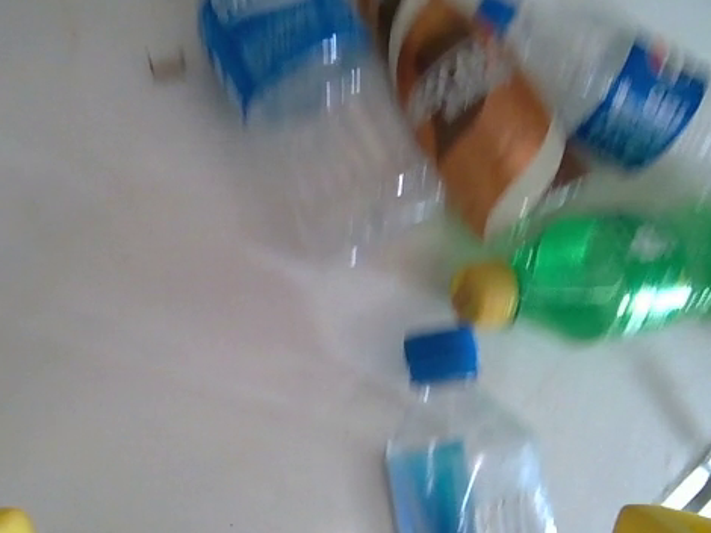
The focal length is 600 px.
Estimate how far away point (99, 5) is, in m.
0.265
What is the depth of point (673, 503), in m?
0.313
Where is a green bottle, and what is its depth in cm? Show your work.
Position in the image: (625, 271)
Edges: (610, 213), (620, 335)
Span in the image = √((620 − 610)² + (335 − 213)²) = 122 px
Physical span ≈ 5.5 cm
Distance = focal length × physical span / span in the image = 600 × 5.5 / 122 = 27.0 cm
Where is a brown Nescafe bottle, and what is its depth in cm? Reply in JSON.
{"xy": [481, 121], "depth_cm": 24.9}
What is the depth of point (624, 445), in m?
0.309
